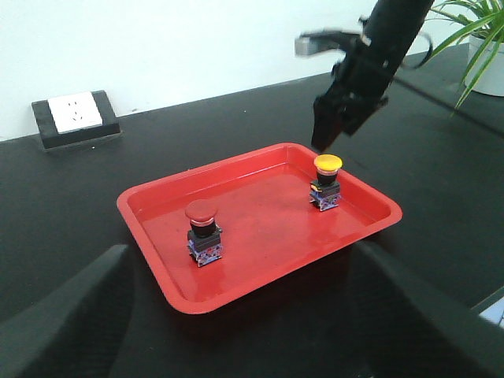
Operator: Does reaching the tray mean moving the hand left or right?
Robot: right
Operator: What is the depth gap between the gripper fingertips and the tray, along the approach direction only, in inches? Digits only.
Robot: 14.3
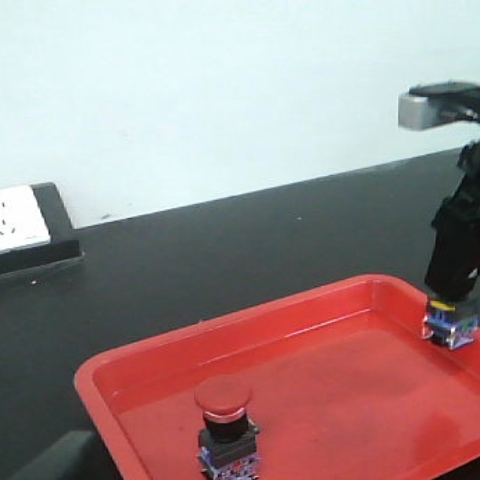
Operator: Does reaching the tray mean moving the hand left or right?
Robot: right
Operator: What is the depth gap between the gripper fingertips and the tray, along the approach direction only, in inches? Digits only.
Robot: 15.0
